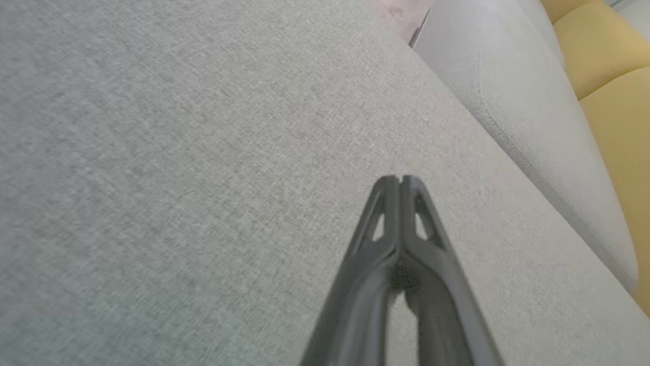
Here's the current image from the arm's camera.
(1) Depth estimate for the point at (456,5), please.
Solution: 1.066 meters
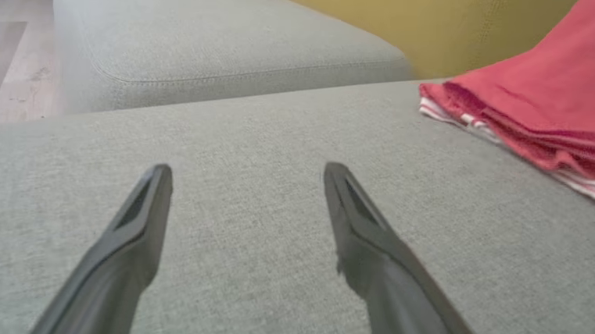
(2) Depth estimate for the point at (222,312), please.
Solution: 0.139 meters
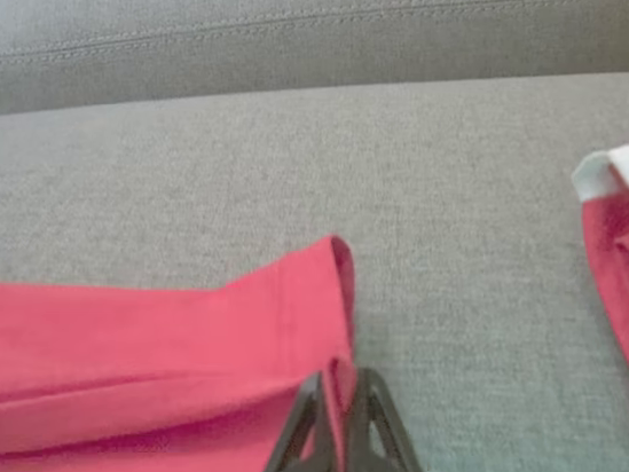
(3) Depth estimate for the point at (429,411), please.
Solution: 0.132 meters
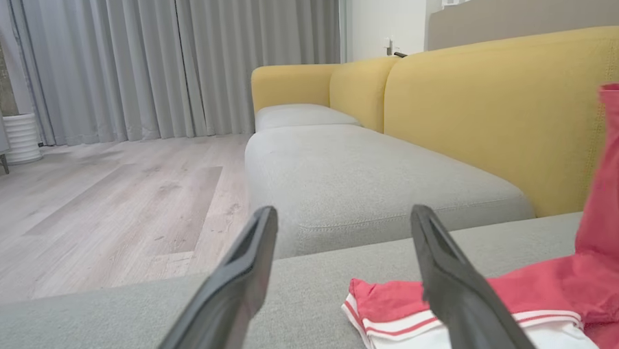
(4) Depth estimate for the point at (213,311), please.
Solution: 0.067 meters
